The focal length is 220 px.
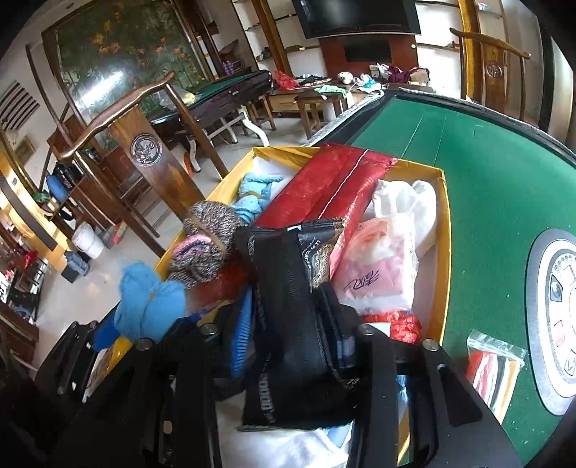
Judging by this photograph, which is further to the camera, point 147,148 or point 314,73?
point 314,73

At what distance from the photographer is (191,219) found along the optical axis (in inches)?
6.45

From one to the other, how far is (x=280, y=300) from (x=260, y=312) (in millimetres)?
11

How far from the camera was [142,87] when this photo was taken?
46.5 centimetres

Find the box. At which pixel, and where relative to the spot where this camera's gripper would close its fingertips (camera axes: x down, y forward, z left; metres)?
(445, 230), offset (-0.040, 0.012, -0.124)

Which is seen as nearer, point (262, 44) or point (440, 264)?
point (440, 264)

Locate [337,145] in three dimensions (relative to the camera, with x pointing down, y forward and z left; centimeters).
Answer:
(-9.3, 21.4, -5.4)

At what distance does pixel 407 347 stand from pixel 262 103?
8.175 ft

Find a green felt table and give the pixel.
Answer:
[497,173]

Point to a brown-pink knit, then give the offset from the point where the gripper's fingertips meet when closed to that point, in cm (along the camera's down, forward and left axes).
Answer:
[205,241], offset (-3.2, 2.1, 5.7)

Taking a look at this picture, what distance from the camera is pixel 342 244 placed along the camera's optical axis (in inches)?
5.73

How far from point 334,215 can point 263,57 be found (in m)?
3.114

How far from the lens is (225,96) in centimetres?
133.1

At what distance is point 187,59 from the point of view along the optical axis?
6.915ft

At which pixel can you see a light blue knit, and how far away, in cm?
(252, 194), 22.7 cm

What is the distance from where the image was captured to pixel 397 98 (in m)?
0.406

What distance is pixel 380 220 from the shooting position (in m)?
0.154

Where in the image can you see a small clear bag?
[493,364]

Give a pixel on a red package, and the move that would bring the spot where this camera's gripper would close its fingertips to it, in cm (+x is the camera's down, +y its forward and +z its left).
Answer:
(331, 187), offset (-7.6, 5.0, -3.7)

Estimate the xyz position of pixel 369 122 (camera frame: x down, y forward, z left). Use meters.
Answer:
(-0.209, 0.352, -0.156)

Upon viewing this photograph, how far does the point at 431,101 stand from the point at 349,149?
0.376 metres

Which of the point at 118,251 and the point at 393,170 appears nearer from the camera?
the point at 393,170

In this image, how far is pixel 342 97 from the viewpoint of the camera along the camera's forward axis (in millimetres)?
1330
